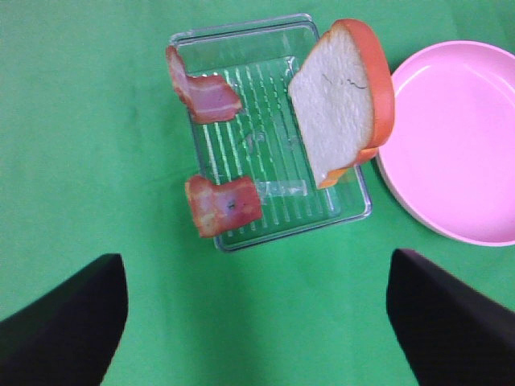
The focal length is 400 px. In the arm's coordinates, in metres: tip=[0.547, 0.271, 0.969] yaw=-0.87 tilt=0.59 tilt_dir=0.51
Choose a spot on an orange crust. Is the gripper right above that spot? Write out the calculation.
Orange crust: pixel (372, 55)
Going straight down, the gripper lands at: (214, 268)
Offset right in the picture ≈ 0.094 m
Offset up in the picture ≈ 0.141 m
Picture right, in the arm's axes = (cos(yaw), sin(yaw)) = (cos(-0.87), sin(-0.87)) = (0.645, -0.764)
Picture up, in the arm's axes = (-sin(yaw), cos(yaw)) = (0.764, 0.645)
Move = offset right × picture right + offset up × picture up = 0.094 × (0.645, -0.764) + 0.141 × (0.764, 0.645) = (0.168, 0.019) m
Goal = tip + move = (0.547, 0.271) + (0.168, 0.019) = (0.715, 0.290) m
Distance to move = √(0.168² + 0.019²) = 0.169 m
Lined up (within 0.02 m)? 0.169 ≥ 0.02, so no
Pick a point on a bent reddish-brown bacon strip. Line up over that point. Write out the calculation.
Bent reddish-brown bacon strip: pixel (210, 98)
Going straight down, the gripper lands at: (214, 268)
Offset right in the picture ≈ -0.009 m
Offset up in the picture ≈ 0.160 m
Picture right, in the arm's axes = (cos(yaw), sin(yaw)) = (cos(-0.87), sin(-0.87)) = (0.645, -0.764)
Picture up, in the arm's axes = (-sin(yaw), cos(yaw)) = (0.764, 0.645)
Move = offset right × picture right + offset up × picture up = -0.009 × (0.645, -0.764) + 0.160 × (0.764, 0.645) = (0.116, 0.110) m
Goal = tip + move = (0.547, 0.271) + (0.116, 0.110) = (0.663, 0.381) m
Distance to move = √(0.116² + 0.110²) = 0.160 m
Lined up already (within 0.02 m)? 0.160 ≥ 0.02, so no
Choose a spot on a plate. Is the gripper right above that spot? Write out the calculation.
Plate: pixel (446, 161)
Going straight down, the gripper lands at: (214, 268)
Offset right in the picture ≈ 0.231 m
Offset up in the picture ≈ 0.109 m
Picture right, in the arm's axes = (cos(yaw), sin(yaw)) = (cos(-0.87), sin(-0.87)) = (0.645, -0.764)
Picture up, in the arm's axes = (-sin(yaw), cos(yaw)) = (0.764, 0.645)
Move = offset right × picture right + offset up × picture up = 0.231 × (0.645, -0.764) + 0.109 × (0.764, 0.645) = (0.232, -0.106) m
Goal = tip + move = (0.547, 0.271) + (0.232, -0.106) = (0.779, 0.165) m
Distance to move = √(0.232² + (-0.106)²) = 0.255 m
Lined up (within 0.02 m)? 0.255 ≥ 0.02, so no
